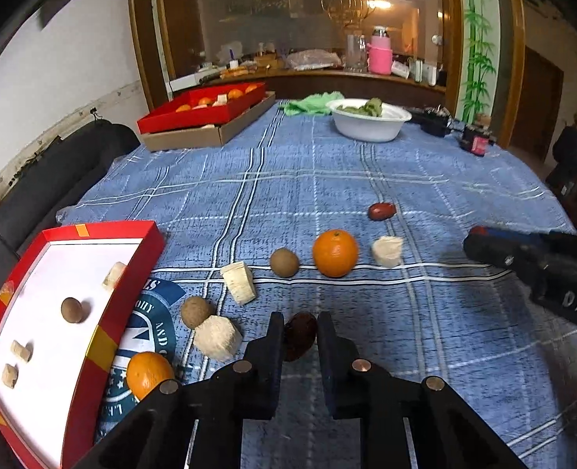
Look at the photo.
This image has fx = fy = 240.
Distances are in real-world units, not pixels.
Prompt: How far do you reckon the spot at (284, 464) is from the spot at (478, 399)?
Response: I'd say 12.7 cm.

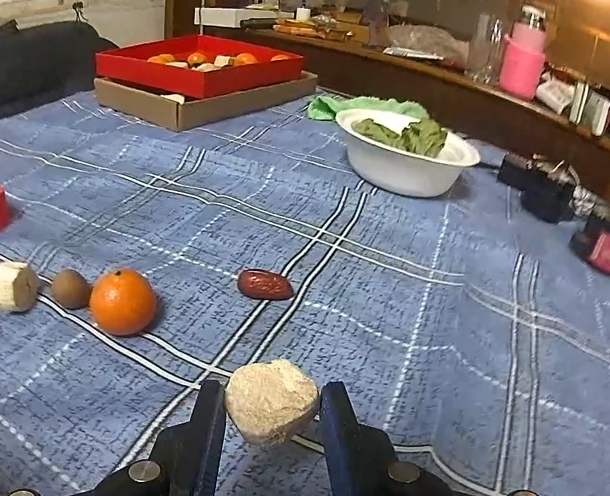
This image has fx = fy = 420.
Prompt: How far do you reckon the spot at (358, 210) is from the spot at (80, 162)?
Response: I'd say 27.8 cm.

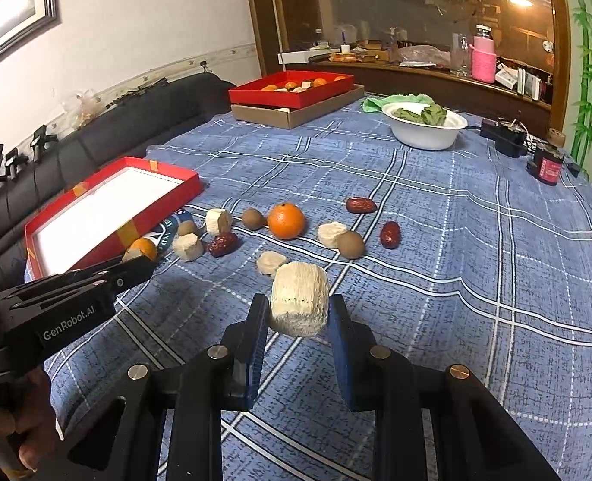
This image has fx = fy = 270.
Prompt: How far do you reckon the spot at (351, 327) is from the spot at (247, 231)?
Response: I'd say 20.0 cm.

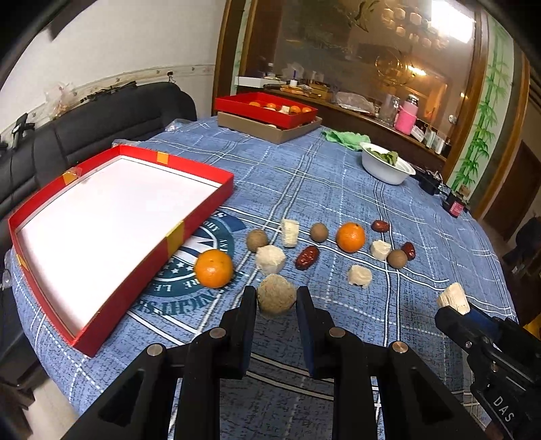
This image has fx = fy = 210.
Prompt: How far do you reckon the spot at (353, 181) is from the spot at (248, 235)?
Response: I'd say 27.3 cm.

